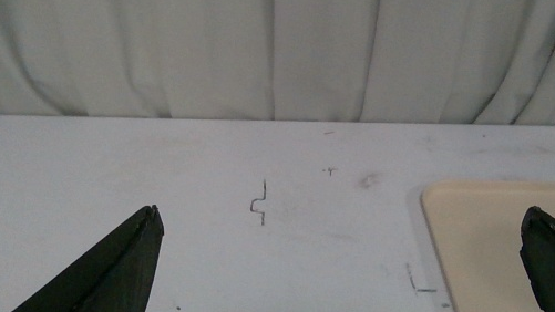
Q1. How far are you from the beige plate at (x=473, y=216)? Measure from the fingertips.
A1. 16.0 inches

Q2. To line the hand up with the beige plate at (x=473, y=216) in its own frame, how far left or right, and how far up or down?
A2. 7.1 inches right / 9.8 inches down

